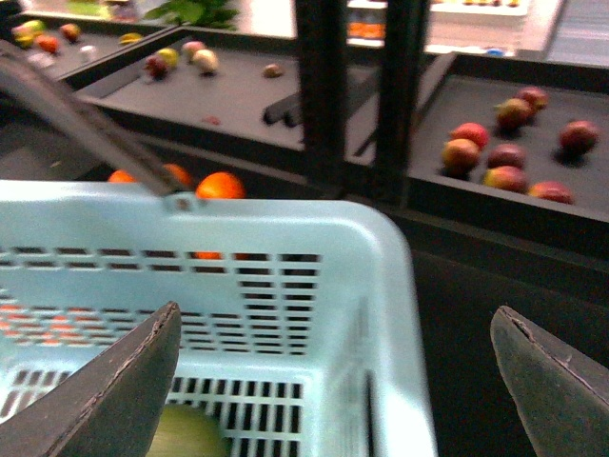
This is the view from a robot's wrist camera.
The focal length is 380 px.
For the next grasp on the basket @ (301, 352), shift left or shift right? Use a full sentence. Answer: Aligning the TCP with the basket @ (301, 352) requires a shift to the left.
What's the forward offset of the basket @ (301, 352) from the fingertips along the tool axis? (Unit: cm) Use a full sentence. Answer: Measured along the approach axis, the fingertips are short of the basket @ (301, 352) by 15.9 centimeters.
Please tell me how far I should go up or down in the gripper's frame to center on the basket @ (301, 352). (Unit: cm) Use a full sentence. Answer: The TCP, moving up or down in the gripper frame to center on the basket @ (301, 352), needs to go 18.8 centimeters down.
